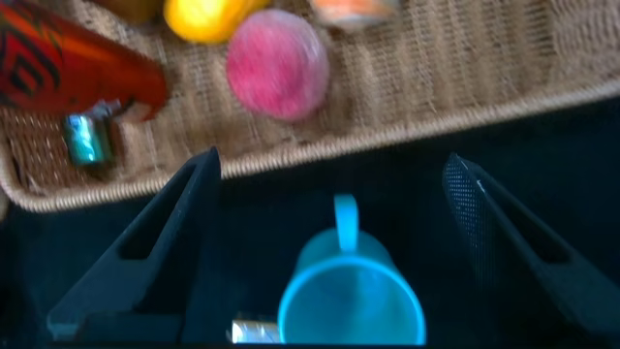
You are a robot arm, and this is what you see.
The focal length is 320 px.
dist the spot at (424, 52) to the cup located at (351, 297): 7.5 in
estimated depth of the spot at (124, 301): 2.7 in
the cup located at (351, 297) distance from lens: 8.9 in
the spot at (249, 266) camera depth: 10.6 in
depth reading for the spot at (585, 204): 9.5 in
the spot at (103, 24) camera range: 10.1 in
